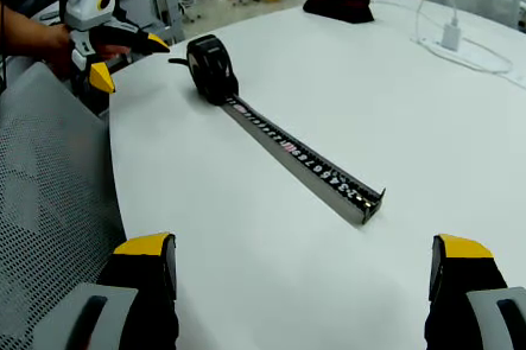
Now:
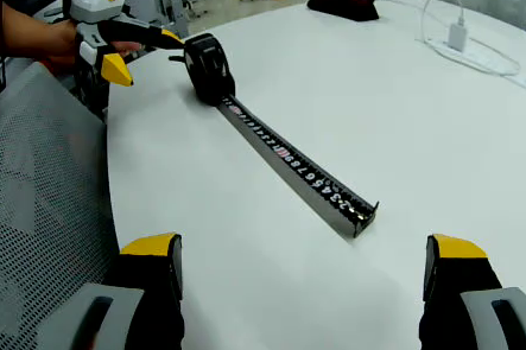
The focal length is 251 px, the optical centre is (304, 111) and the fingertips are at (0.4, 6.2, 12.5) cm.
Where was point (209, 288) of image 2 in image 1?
[204, 288]
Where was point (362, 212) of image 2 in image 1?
[369, 199]
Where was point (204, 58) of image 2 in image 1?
[209, 59]
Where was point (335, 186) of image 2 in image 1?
[342, 177]
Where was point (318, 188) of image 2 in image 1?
[326, 179]
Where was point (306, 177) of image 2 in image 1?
[314, 169]
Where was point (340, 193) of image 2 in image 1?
[347, 183]
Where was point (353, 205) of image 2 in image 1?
[360, 194]
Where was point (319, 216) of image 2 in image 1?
[328, 205]
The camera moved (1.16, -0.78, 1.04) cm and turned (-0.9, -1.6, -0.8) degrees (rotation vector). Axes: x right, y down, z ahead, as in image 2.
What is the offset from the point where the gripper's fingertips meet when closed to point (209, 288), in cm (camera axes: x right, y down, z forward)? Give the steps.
Same point in image 1: (204, 288)
Lens distortion: too large to triangulate
Depth by eye ≈ 13.5 cm
Right of the camera ≈ -6.7 cm
Down from the camera ≈ 12.5 cm
Offset = (right, down, depth) − fingertips = (-6.7, 12.5, 13.5) − (0.4, 6.2, 12.5) = (-7.1, 6.3, 1.0) cm
Would the fingertips close on that exact spot? no
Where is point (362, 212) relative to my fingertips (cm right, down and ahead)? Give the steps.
Same point in image 1: (369, 199)
Lens distortion: small
Corrected for the turn = (369, 199) rotated by (0.9, 1.6, 0.8) degrees = (375, 196)
Parallax in y = 196 − 212 = -16 px
Pixels from centre = 196 − 111 = 85 px
Depth = (focal length × move down − pixels from centre × move ahead) ÷ parallax = (251 × (-0.78) − 85 × 1.04) ÷ (-16) = (-195.78 − 88.4) ÷ (-16) = -284.18 ÷ (-16) = 17.8 cm
Right of the camera ≈ 4.4 cm
Down from the camera ≈ 7.7 cm
Offset = (right, down, depth) − fingertips = (4.4, 7.7, 17.8) − (0.4, 6.2, 12.5) = (4.0, 1.5, 5.3) cm
Would the fingertips close on that exact spot? no
